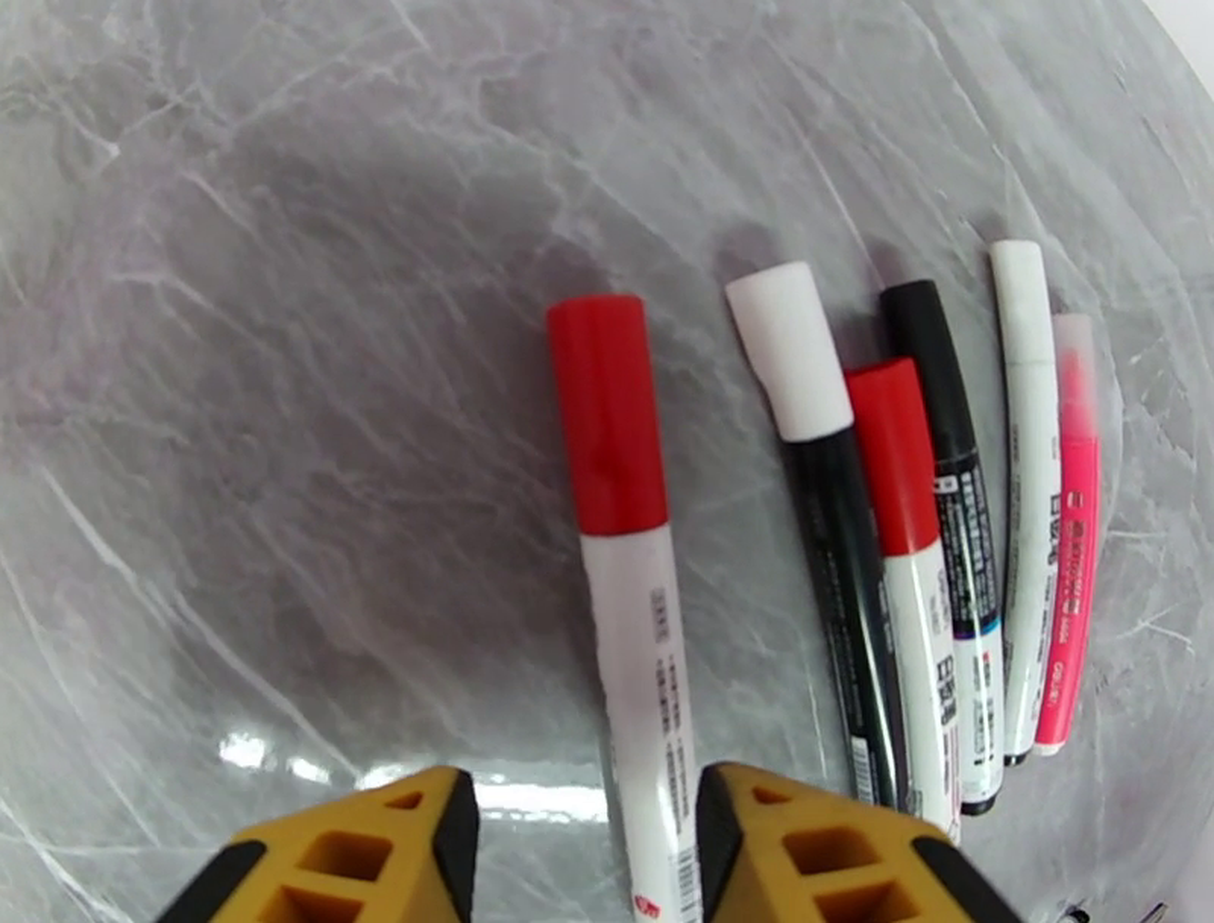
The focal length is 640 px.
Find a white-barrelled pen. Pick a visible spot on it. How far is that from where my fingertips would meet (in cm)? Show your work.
Where the fingertips would meet: at (609, 790), depth ≈ 9.0 cm
White-barrelled pen: at (645, 668), depth ≈ 10.5 cm
Ahead = object depth - fingertip depth = 10.5 - 9.0 = 1.5 cm
Right of the fingertips ≈ 0.6 cm
Down from the fingertips ≈ -1.6 cm
Total distance = √(ahead² + right² + down²) = √(1.5² + 0.6² + (-1.6)²) = 2.3 cm
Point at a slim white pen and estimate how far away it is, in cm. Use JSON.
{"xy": [1028, 486], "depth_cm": 13.1}
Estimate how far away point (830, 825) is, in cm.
6.9
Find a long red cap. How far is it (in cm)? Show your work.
Position in the image: (607, 413)
Opposite edges: (592, 296), (627, 533)
Size in pixels = √((627 - 592)² + (533 - 296)²) = 240 px
Real size ≈ 3.8 cm
Depth = focal length · real size / size in pixels = 640 · 3.8 / 240 = 10.1 cm
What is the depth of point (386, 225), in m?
0.102
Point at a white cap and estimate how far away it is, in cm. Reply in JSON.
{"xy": [789, 349], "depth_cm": 10.9}
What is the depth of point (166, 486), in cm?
9.7
